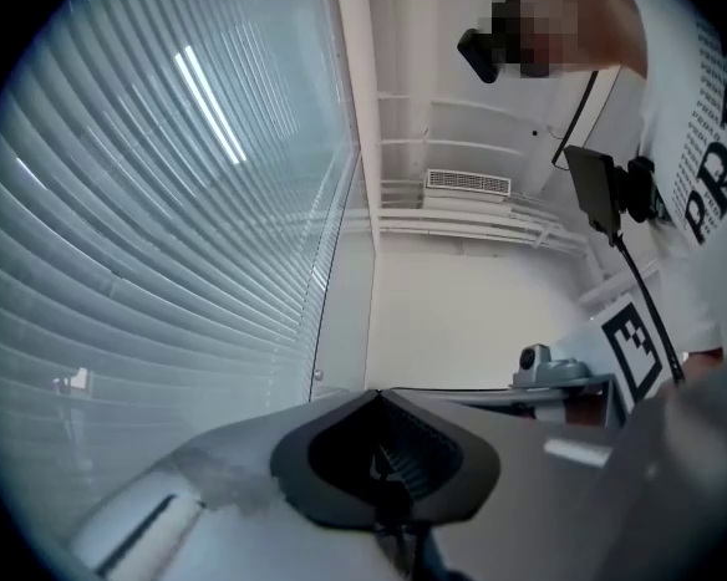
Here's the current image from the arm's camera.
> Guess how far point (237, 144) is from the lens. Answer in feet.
~0.7 feet
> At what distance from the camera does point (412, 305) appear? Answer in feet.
~6.1 feet
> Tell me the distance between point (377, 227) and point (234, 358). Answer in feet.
~5.8 feet
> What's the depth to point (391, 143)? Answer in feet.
~5.2 feet
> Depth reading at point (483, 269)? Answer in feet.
~6.5 feet
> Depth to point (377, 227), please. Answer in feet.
~5.9 feet
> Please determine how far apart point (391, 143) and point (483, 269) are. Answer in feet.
~5.7 feet
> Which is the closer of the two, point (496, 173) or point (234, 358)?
Point (234, 358)
